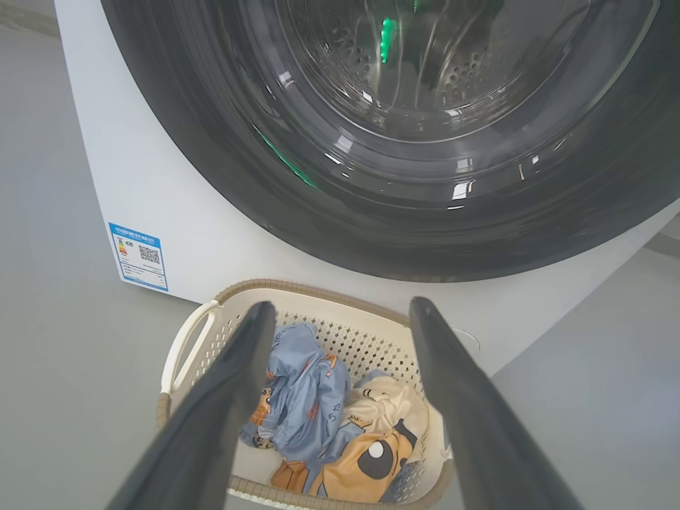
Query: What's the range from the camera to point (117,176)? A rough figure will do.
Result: 0.38 meters.
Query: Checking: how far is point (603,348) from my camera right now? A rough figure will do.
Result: 0.72 meters.
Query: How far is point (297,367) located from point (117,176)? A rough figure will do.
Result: 0.29 meters.
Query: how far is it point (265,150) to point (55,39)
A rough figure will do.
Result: 1.14 meters.
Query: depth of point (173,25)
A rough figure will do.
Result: 0.26 meters.
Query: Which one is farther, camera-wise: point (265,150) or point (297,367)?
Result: Point (297,367).
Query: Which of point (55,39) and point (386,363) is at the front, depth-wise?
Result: Point (386,363).
